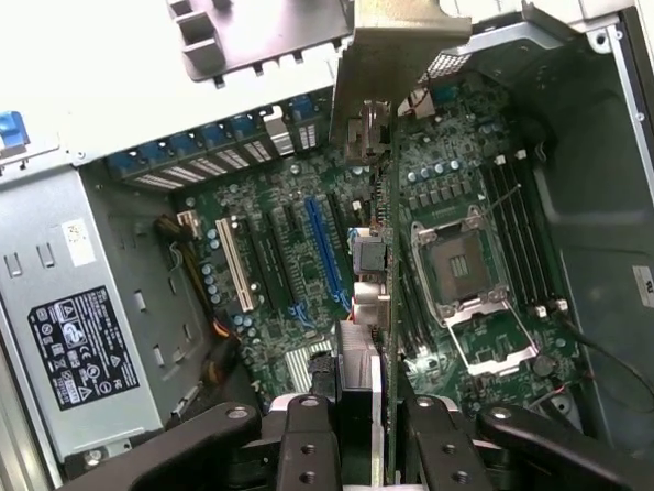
distance from camera to the open processor socket located at (x=466, y=272) (m) = 0.400
nearer the camera, the spot at (x=264, y=408) or the spot at (x=141, y=299) = spot at (x=141, y=299)
the spot at (x=320, y=375) depth value (m) = 0.132
the spot at (x=242, y=337) depth estimate (m) = 0.401
measured depth of the spot at (x=63, y=10) (m) = 0.409
depth gap the spot at (x=23, y=79) vs the spot at (x=605, y=467) (m) = 0.329
